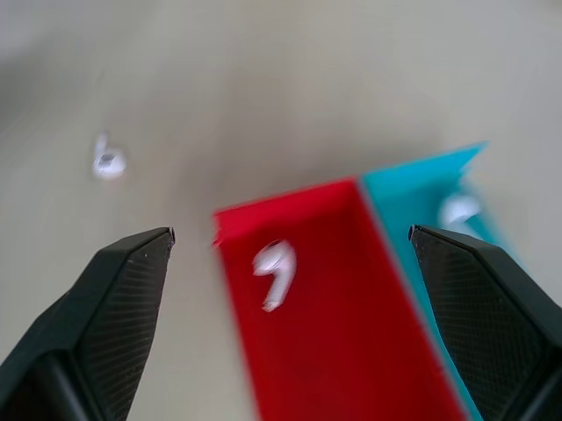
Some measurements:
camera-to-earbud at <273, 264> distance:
20.0 cm
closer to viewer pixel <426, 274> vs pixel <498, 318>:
pixel <498, 318>
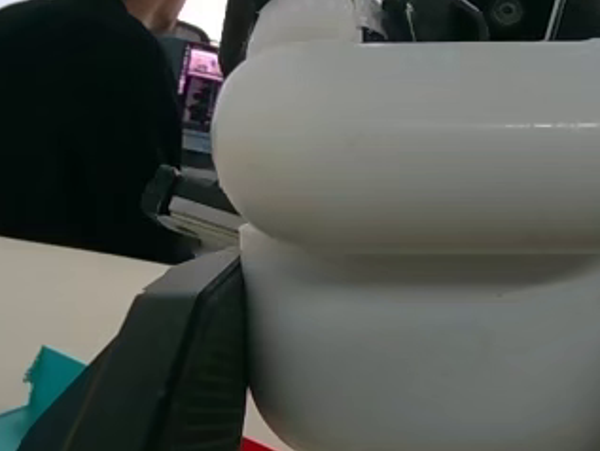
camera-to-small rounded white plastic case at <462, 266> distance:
8.0 cm
